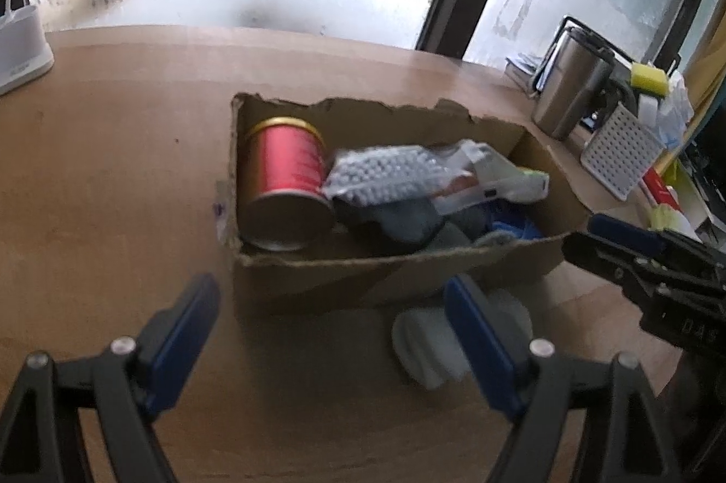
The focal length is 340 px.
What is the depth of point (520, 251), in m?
0.169
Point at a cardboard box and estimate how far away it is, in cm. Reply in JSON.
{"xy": [330, 275], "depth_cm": 14.2}
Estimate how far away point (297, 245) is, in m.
0.200
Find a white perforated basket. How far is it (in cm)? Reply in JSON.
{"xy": [621, 152], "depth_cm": 34.0}
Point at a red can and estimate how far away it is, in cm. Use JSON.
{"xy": [284, 211], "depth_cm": 17.4}
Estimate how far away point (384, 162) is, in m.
0.195
